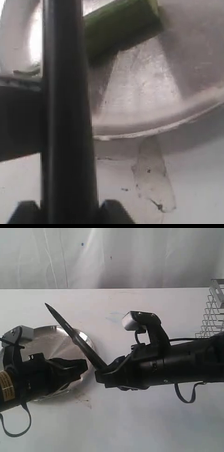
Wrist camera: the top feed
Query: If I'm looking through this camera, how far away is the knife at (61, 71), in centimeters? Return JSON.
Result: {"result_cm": 12}
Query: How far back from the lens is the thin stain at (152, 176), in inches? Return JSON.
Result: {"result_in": 10}
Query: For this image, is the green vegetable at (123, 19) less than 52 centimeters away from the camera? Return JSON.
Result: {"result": true}
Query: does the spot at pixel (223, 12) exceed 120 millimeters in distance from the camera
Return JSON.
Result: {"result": true}
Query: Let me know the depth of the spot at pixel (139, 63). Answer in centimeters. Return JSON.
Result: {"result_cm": 29}
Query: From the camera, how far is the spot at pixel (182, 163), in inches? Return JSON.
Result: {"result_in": 10}
